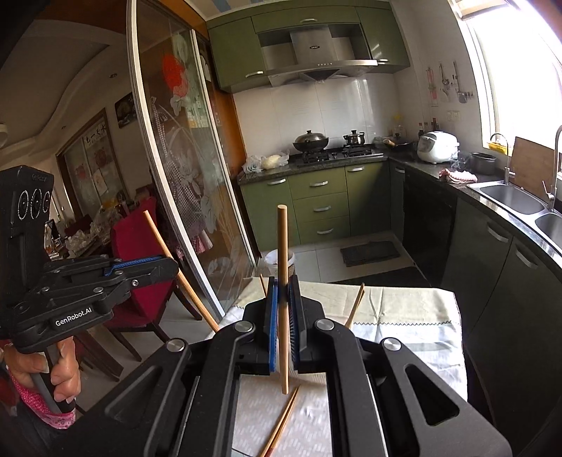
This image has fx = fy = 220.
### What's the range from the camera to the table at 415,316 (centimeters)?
40.1 centimeters

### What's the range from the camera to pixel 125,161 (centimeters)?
222.3 centimeters

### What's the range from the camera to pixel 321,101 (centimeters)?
184.0 centimeters

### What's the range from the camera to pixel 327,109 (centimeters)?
187.4 centimeters

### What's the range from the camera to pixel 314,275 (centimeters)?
172.1 centimeters

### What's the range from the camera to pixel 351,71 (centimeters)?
148.9 centimeters

